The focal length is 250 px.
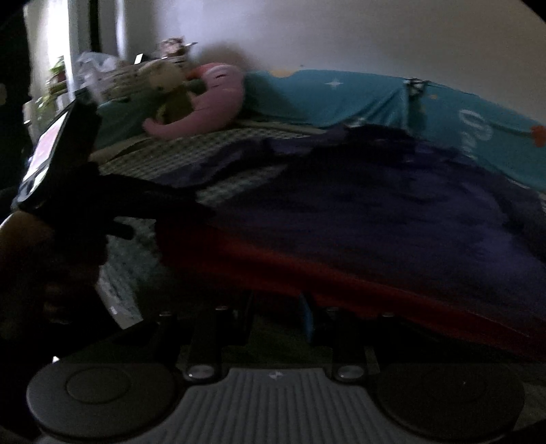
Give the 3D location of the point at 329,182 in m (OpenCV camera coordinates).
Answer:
(0.078, -0.079, 0.360)

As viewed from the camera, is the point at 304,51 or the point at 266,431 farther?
the point at 304,51

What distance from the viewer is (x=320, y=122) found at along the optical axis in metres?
0.60

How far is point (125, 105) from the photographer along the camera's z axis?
1.901 feet

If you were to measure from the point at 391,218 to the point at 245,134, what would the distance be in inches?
17.56

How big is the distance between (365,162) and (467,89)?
0.39m

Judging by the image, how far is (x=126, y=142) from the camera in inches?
22.80

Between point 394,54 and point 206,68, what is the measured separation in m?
0.56

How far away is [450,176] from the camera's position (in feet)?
1.11

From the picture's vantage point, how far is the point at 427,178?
356 mm

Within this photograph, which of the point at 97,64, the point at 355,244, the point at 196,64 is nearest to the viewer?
the point at 355,244

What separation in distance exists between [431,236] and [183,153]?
1.735 ft

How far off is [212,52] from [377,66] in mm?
653

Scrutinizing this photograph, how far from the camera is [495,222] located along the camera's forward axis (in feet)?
0.80

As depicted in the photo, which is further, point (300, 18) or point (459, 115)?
point (300, 18)

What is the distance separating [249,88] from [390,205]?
1.988 feet

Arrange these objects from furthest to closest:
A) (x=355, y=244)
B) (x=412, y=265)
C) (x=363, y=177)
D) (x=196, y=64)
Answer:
(x=196, y=64), (x=363, y=177), (x=355, y=244), (x=412, y=265)

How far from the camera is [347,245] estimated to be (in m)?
0.26

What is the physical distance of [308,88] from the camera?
1.949 ft

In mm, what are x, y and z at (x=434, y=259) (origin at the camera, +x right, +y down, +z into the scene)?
(166, 24, 230)

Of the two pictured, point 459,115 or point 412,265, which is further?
point 459,115

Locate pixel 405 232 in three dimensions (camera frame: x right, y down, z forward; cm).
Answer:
(15.2, -0.6, 27.3)

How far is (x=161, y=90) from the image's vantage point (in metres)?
0.62
